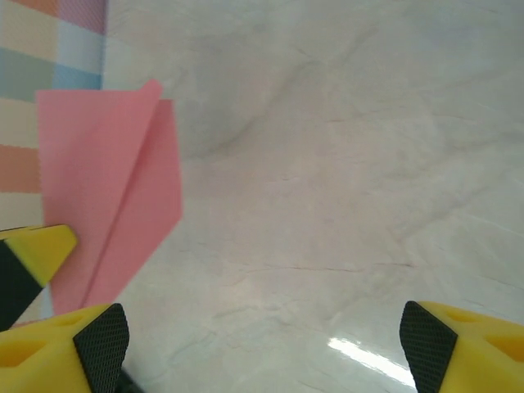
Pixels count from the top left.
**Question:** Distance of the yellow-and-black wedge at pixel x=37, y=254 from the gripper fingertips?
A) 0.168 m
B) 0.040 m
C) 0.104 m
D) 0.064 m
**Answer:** A

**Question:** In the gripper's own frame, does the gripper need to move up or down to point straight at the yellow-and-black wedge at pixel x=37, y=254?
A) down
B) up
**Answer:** A

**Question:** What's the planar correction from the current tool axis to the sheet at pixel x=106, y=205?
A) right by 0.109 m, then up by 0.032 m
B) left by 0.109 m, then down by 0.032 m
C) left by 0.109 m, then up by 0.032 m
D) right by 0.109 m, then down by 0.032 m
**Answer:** B

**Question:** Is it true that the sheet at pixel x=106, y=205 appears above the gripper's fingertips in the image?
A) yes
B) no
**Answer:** A

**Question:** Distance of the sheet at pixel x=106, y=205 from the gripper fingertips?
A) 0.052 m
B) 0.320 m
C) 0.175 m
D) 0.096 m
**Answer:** C

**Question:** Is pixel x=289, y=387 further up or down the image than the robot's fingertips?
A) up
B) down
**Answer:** B

